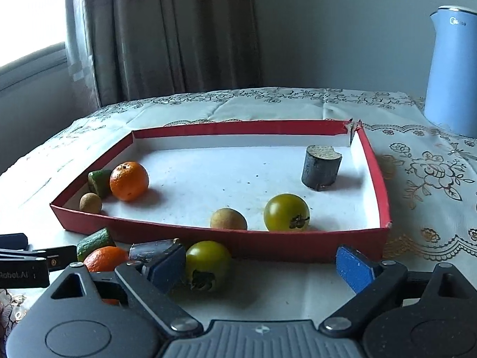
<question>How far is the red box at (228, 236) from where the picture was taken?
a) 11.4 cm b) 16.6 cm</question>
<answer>b</answer>
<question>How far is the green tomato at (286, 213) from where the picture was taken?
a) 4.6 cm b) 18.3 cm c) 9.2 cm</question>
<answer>b</answer>
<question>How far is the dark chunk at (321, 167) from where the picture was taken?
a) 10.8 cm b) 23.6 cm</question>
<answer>b</answer>
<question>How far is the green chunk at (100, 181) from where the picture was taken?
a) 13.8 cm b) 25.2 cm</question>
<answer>b</answer>
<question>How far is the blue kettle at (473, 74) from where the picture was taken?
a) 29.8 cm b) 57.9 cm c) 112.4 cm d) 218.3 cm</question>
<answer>a</answer>
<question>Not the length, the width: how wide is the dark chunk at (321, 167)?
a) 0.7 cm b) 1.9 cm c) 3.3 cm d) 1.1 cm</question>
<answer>c</answer>
